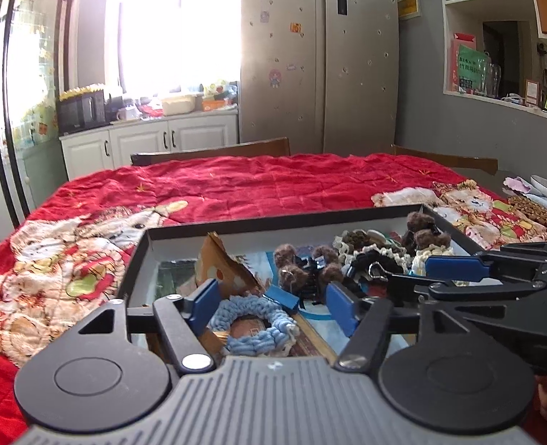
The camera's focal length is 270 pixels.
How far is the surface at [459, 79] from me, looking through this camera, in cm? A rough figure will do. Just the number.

91

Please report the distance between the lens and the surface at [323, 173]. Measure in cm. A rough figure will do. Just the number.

52

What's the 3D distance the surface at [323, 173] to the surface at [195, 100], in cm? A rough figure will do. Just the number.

159

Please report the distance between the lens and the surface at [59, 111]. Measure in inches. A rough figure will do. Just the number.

55

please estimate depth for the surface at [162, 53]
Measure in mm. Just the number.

1715

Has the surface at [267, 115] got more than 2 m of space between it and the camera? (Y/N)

N

